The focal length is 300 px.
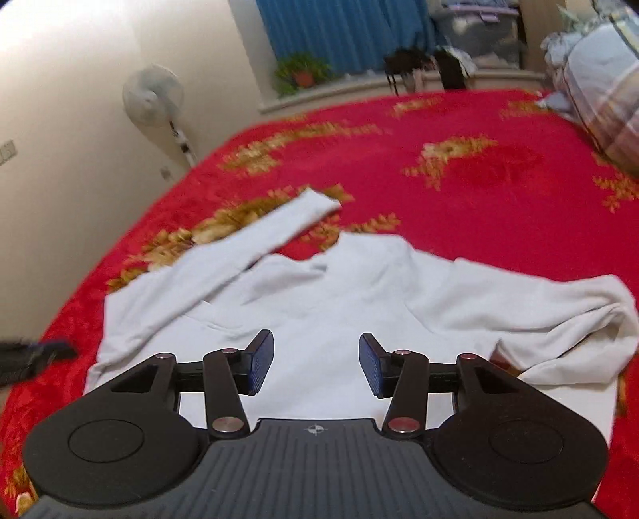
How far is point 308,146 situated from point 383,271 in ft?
2.170

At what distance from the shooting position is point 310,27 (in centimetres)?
185.3

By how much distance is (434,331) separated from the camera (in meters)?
0.258

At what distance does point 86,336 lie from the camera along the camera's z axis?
412 millimetres

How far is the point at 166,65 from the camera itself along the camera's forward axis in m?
1.594

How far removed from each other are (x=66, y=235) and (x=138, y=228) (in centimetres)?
89.7

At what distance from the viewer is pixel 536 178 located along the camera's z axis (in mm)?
441

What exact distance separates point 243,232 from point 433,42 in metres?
2.380

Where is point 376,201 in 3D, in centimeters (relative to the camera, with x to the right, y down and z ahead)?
(10.1, -11.1, 49.5)

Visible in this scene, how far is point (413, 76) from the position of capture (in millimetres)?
1497

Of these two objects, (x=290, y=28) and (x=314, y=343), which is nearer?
(x=314, y=343)

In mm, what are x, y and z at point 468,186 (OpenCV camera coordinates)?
(269, -143, 469)

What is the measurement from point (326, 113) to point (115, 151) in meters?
1.345

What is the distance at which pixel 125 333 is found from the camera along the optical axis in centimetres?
35.8

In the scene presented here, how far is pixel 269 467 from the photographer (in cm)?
4.5

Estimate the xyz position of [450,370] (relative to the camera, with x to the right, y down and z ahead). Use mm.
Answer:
(43, 34, 87)

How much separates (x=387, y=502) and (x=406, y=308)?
254 millimetres

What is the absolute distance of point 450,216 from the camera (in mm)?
410

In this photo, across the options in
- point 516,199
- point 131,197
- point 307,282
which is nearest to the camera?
point 307,282

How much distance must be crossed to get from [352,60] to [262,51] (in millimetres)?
724

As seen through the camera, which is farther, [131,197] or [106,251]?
[131,197]

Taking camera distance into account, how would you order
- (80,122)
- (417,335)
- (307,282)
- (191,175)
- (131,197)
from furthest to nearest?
1. (131,197)
2. (80,122)
3. (191,175)
4. (307,282)
5. (417,335)
